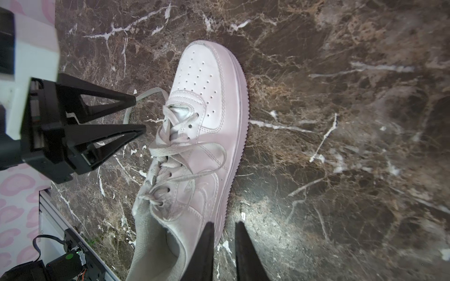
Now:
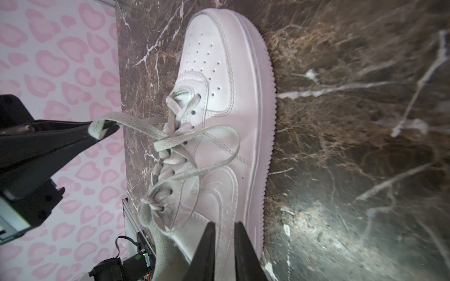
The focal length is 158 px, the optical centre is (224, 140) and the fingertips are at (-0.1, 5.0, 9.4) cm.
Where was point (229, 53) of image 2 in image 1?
[224, 86]
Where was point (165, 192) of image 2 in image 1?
[163, 190]
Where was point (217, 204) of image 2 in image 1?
[203, 199]
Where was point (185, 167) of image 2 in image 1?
[180, 170]
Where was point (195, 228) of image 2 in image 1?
[187, 218]
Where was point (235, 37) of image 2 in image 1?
[229, 74]
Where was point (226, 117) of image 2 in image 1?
[216, 134]
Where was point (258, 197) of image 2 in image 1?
[226, 193]
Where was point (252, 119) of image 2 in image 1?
[233, 137]
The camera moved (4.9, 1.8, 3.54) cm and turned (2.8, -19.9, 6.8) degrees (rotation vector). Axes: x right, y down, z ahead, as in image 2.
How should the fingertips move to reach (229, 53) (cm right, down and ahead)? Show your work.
Match in image 1: (224, 86)
Lens distortion: small
With the camera's turn undone = (224, 86) rotated by (-2.8, 19.9, -6.8) degrees = (274, 89)
Parallax in x = 274 − 229 = 45 px
Pixels from centre = 274 − 224 = 50 px
Depth = (focal length × move right − pixels from centre × move ahead) ÷ parallax = (158 × 4.9 − 50 × 3.54) ÷ 45 = (774.2 − 177) ÷ 45 = 597.2 ÷ 45 = 13.3 cm
Right of the camera ≈ 0.4 cm
Down from the camera ≈ -6.9 cm
From the fingertips = (right, down, depth) − fingertips = (0.4, -6.9, 13.3) − (-0.1, 5.0, 9.4) = (0.5, -11.9, 3.9) cm
Between the fingers? no
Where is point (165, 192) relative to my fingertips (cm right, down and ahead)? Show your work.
Match in image 1: (163, 190)
Lens distortion: small
With the camera's turn undone = (163, 190) rotated by (-2.8, 19.9, -6.8) degrees = (226, 199)
Parallax in x = 226 − 165 = 61 px
Pixels from centre = 226 − 224 = 2 px
Depth = (focal length × move right − pixels from centre × move ahead) ÷ parallax = (158 × 4.9 − 2 × 3.54) ÷ 61 = (774.2 − 7.08) ÷ 61 = 767.12 ÷ 61 = 12.6 cm
Right of the camera ≈ -4.7 cm
Down from the camera ≈ 3.9 cm
From the fingertips = (right, down, depth) − fingertips = (-4.7, 3.9, 12.6) − (-0.1, 5.0, 9.4) = (-4.6, -1.1, 3.2) cm
Between the fingers? no
